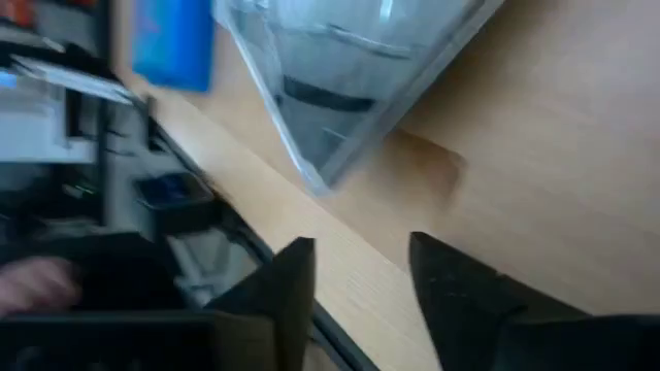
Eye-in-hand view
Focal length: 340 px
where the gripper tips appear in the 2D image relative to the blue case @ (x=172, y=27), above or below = below
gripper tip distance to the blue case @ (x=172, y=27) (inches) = 8.7
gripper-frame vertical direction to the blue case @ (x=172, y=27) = up
